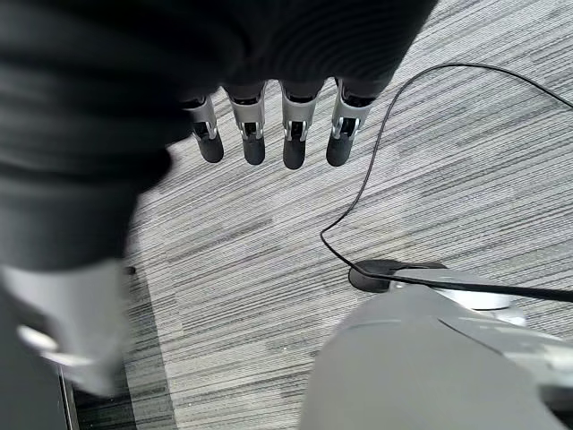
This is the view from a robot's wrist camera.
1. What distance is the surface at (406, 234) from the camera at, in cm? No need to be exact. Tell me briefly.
Close to 59 cm.
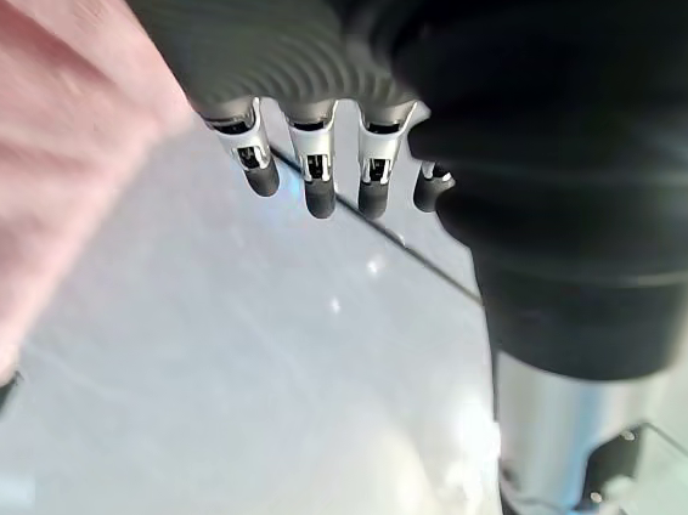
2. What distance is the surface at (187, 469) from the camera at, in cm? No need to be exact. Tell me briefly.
Close to 52 cm.
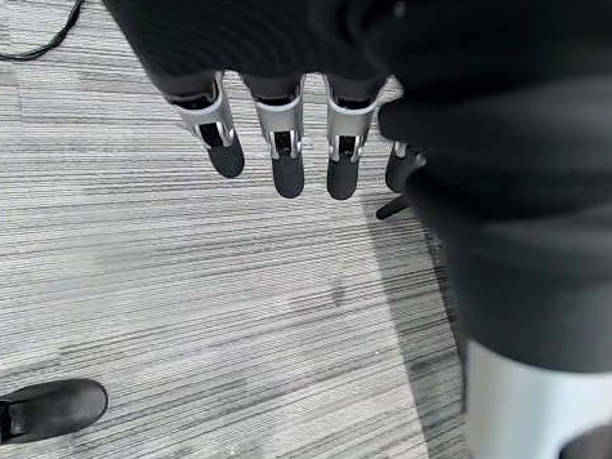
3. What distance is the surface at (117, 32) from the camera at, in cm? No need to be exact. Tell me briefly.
Close to 69 cm.
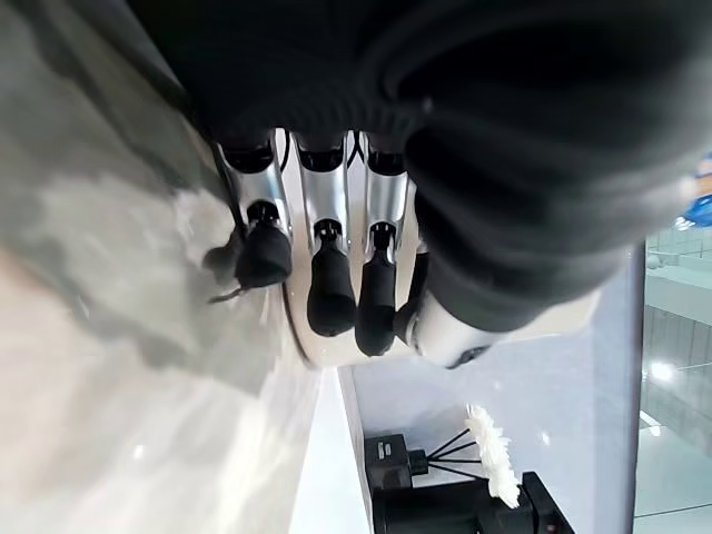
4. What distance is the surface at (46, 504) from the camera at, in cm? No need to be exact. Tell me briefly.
Close to 5 cm.
